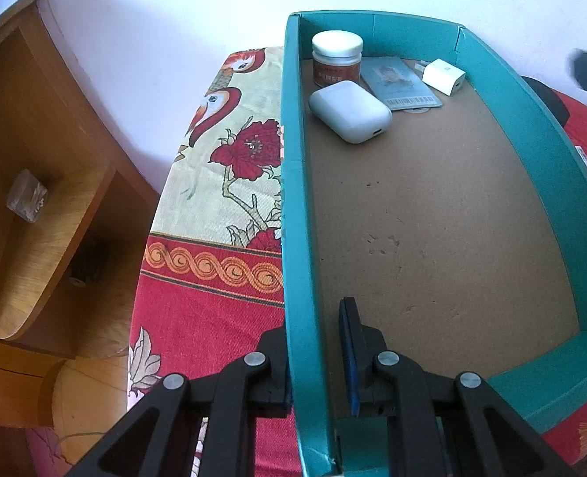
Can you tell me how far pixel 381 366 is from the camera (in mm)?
75

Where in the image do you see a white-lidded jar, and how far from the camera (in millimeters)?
[337, 58], 194 millimeters

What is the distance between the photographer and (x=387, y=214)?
168 millimetres

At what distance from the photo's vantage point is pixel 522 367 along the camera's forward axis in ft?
0.365

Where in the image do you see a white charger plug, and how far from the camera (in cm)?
(444, 76), 20.3 cm

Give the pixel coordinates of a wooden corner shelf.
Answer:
(44, 257)

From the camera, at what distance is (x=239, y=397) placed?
6.5 cm

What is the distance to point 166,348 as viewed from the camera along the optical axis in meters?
0.150

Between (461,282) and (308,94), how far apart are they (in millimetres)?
197

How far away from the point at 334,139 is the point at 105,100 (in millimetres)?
483

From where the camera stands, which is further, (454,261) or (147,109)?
(147,109)

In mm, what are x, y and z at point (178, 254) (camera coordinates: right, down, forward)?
(-81, 11, 181)

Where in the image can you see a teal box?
(558, 153)

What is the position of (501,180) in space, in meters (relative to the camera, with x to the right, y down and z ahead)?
(0.170, -0.049, 0.174)

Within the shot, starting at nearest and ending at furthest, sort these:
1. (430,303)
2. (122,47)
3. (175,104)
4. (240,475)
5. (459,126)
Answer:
(240,475) < (430,303) < (459,126) < (122,47) < (175,104)

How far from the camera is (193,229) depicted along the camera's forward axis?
0.621 feet

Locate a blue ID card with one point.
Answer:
(399, 83)

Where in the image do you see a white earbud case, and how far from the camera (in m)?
[351,111], 0.181 m

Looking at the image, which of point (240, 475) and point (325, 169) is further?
point (325, 169)

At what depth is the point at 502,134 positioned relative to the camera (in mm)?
191

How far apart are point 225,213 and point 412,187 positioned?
0.441 feet

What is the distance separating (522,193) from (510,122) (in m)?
0.072

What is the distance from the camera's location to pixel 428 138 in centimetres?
19.7
